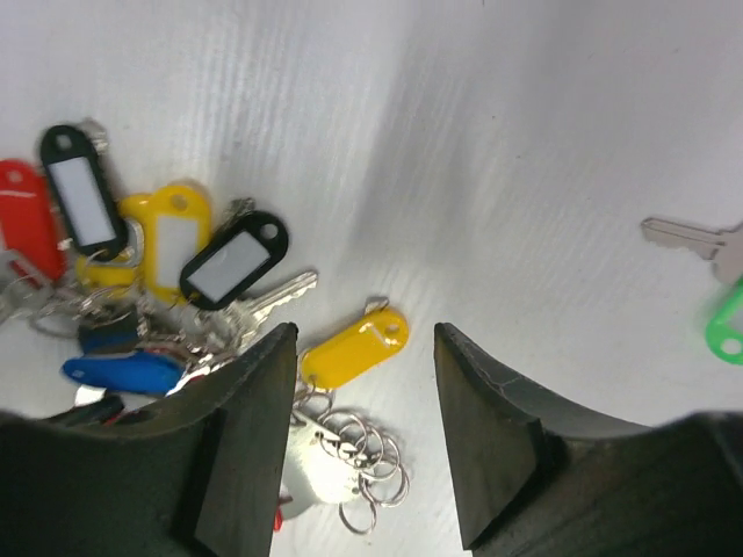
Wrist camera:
> In a Cartesian frame with y pointing up over the image, would subtracting the y of the red tag at pixel x=27, y=221 from the y of the blue-tagged key at pixel x=137, y=371 give a positive or negative number?
a: negative b: positive
a
> If the red tag at pixel x=27, y=221 and the black tag at pixel x=246, y=250 were swept rightward together in the camera's view, which of the black tag at pixel x=246, y=250 or the red tag at pixel x=27, y=221 would be at the back, liable to be bumped from behind?
a: the red tag b: the black tag
a
> Suppose the red tag at pixel x=27, y=221 gets packed so it sits right over the yellow tag at pixel x=375, y=337. In the photo, does the red tag at pixel x=27, y=221 move right or left?
a: right b: left
a
> To push the stamped key at pixel x=721, y=246 closer to the blue-tagged key at pixel x=137, y=371, which way in the camera image should the gripper shove it, right or left?
a: right b: left
b
> To give the stamped key at pixel x=721, y=246 more sideways clearance from the yellow tag at pixel x=375, y=337, which way should the stamped key at pixel x=721, y=246 be slid in the image, right or left?
a: right b: left
a
> Suppose the black tag at pixel x=246, y=250 gets flicked horizontally so it crosses the whole picture before leaving. Does it go right or left?
a: right b: left
a
